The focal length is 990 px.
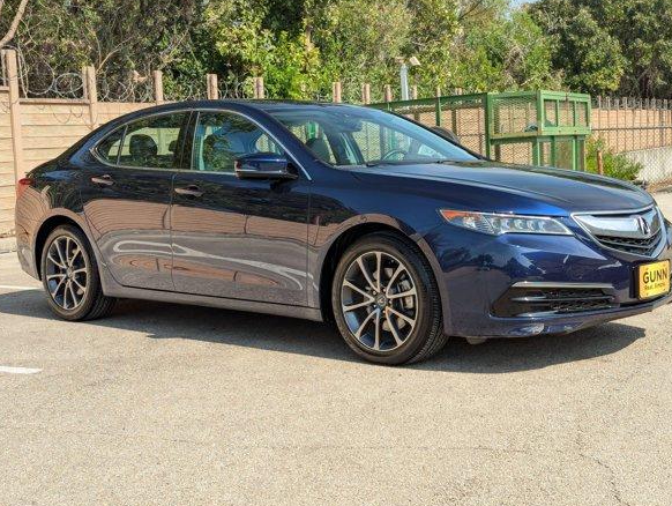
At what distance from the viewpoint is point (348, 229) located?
5702 millimetres

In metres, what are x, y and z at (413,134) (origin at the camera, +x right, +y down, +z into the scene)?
(0.54, -0.83, 6.89)

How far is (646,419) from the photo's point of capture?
4.46 m

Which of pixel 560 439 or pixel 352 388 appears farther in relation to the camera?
pixel 352 388

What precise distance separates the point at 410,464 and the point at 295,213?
7.48 ft

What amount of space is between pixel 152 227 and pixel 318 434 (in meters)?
2.74

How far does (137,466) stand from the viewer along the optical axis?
4150 mm

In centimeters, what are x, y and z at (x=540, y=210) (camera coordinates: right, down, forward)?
(109, -22, 523)

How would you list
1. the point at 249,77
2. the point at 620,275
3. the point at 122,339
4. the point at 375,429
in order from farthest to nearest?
the point at 249,77
the point at 122,339
the point at 620,275
the point at 375,429

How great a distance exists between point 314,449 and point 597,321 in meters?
1.89

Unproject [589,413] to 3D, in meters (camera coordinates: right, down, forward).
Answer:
(1.18, 0.74, 4.60)

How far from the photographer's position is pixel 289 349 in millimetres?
6234

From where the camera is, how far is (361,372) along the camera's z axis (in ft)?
18.2

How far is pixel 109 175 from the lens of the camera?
7118 millimetres

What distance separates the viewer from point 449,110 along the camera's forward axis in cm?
1535

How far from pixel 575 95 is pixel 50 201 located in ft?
34.5

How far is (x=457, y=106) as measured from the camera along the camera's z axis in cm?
1524

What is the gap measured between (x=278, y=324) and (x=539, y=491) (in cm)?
361

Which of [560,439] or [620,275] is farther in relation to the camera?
[620,275]

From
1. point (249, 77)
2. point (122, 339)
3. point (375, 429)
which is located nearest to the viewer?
point (375, 429)

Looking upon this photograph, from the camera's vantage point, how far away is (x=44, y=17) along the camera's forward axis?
1938 centimetres

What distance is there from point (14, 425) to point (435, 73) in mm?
29723

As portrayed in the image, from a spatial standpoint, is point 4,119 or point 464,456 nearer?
point 464,456
